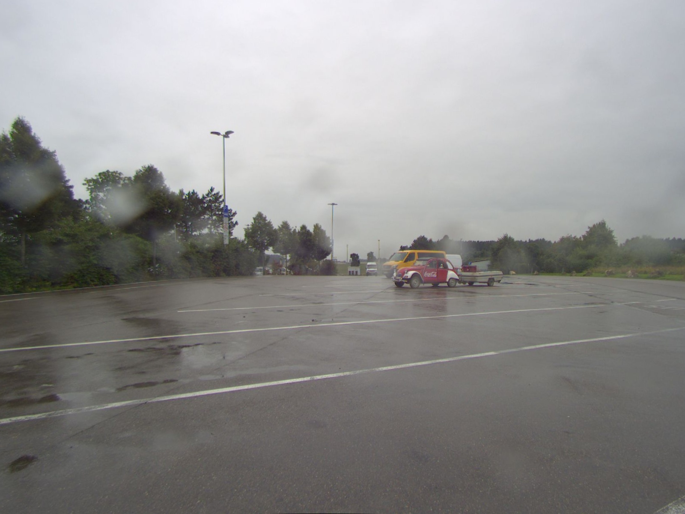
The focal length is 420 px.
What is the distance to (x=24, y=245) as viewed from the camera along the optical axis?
55.4 feet

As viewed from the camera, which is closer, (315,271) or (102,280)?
(102,280)

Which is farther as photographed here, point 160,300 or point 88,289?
point 88,289

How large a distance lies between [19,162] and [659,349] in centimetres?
2006

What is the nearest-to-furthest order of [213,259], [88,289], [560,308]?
1. [560,308]
2. [88,289]
3. [213,259]

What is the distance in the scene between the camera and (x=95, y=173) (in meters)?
56.5

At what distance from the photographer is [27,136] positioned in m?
15.9

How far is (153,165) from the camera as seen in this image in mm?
23697

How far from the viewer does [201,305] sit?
11832 mm

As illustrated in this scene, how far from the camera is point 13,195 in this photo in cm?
1524

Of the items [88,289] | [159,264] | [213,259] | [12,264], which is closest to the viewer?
[12,264]

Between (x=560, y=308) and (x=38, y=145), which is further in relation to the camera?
(x=38, y=145)

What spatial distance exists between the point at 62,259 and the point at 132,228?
226 inches

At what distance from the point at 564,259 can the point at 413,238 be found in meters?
26.7

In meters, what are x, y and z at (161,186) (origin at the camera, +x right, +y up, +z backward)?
(-10.29, 3.86, -23.60)

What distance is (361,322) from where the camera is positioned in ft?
31.2

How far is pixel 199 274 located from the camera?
89.6ft

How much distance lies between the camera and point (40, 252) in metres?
16.6

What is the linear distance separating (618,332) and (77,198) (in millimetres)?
67254

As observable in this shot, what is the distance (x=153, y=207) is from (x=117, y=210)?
191cm

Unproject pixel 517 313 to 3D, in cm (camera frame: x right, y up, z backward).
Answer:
(477, -148, -1170)

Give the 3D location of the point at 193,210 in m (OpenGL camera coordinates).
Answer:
(-20.19, 6.11, -56.38)

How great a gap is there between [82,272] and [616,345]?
1976cm
